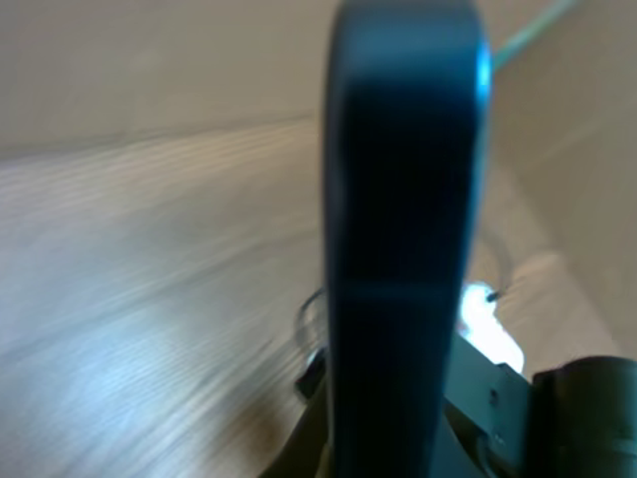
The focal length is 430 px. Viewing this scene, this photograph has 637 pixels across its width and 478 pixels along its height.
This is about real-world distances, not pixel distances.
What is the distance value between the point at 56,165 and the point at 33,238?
76 mm

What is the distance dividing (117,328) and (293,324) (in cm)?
17.1

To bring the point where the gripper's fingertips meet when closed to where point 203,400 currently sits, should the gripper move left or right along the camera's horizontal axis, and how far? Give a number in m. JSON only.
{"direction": "left", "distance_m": 0.109}

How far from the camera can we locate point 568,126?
31.32 inches

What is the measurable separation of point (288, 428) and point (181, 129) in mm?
343

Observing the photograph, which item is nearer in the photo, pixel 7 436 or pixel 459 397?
pixel 459 397

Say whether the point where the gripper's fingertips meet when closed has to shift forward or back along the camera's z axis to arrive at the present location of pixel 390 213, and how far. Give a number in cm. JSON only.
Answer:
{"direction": "back", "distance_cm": 5.1}

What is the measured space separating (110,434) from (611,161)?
871mm

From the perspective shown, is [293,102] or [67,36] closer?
[67,36]

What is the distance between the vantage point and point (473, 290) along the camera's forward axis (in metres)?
0.577

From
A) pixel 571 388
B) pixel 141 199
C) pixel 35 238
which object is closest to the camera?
pixel 571 388

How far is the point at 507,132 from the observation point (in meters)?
0.885

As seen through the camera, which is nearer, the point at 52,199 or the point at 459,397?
the point at 459,397

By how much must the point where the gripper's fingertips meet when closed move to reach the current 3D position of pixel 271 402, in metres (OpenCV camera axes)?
(-0.053, 0.125, 0.329)

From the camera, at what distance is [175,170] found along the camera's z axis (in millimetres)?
480

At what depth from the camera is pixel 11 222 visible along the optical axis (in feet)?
1.246

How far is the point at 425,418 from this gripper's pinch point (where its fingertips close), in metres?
0.041

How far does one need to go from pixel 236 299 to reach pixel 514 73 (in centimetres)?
73.9

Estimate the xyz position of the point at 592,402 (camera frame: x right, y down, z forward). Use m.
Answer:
(0.127, 0.076, 0.188)

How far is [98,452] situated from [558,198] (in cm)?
86.6

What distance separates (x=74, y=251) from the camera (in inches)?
15.53

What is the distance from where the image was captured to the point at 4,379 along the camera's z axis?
0.334 m

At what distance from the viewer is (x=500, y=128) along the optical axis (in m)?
0.895

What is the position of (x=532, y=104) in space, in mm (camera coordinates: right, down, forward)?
(434, -273, 834)

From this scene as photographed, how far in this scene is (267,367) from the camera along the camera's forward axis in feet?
1.434

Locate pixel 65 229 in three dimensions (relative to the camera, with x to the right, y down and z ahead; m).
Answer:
(-0.221, -0.009, 0.399)

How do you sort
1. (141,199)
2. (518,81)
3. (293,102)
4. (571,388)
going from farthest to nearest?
(518,81)
(293,102)
(141,199)
(571,388)
